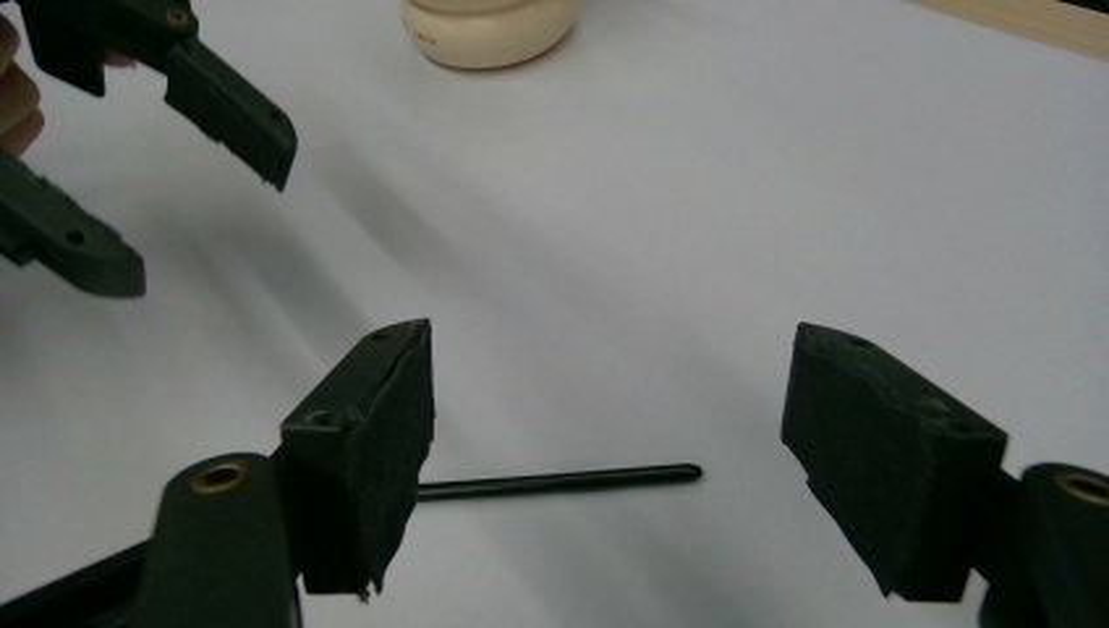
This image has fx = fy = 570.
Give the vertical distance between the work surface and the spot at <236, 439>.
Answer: 0.0 cm
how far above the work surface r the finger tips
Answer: 8.5 cm
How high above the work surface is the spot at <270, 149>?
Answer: 8.2 cm
